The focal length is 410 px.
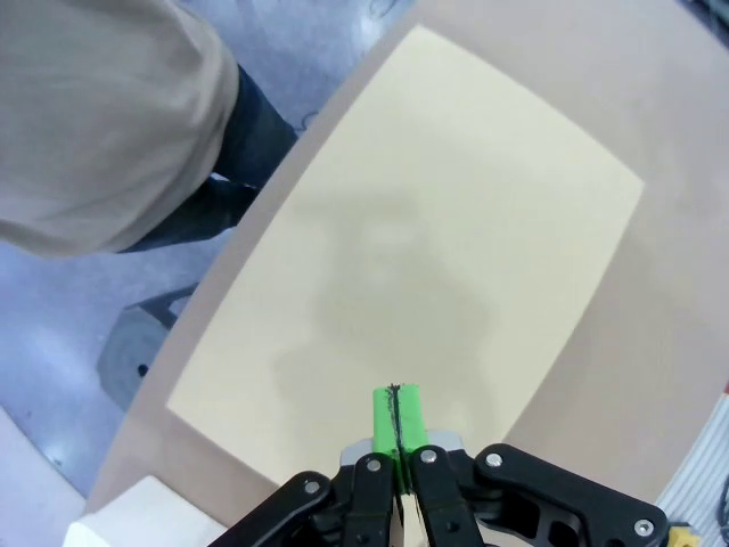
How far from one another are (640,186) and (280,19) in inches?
56.44

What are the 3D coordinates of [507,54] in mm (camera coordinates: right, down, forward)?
(155, -245, 385)

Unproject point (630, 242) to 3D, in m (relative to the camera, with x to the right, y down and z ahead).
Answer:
(0.288, -0.041, 0.383)

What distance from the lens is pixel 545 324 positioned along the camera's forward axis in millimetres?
264

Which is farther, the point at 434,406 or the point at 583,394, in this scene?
the point at 583,394

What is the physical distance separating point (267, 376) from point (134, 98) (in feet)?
0.954

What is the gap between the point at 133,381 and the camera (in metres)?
0.886

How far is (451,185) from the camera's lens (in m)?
0.265

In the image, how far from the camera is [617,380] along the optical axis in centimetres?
38.3

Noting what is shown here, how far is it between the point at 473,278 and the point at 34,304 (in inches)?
71.50

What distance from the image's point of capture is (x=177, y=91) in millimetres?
378

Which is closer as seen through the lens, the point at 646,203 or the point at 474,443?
the point at 474,443

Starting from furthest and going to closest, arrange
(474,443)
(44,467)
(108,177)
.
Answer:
(44,467)
(108,177)
(474,443)

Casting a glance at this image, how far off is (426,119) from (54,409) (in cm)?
184.9

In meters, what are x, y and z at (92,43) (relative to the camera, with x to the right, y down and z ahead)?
(-0.223, -0.194, 0.247)

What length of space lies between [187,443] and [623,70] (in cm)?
65.8

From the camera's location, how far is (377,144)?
0.871ft

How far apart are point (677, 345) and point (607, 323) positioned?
114mm

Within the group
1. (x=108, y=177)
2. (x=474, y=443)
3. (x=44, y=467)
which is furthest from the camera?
(x=44, y=467)

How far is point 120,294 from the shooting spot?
1.335 m

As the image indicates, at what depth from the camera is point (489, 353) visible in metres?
0.265

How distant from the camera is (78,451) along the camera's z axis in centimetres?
133.7

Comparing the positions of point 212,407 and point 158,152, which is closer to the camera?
point 212,407
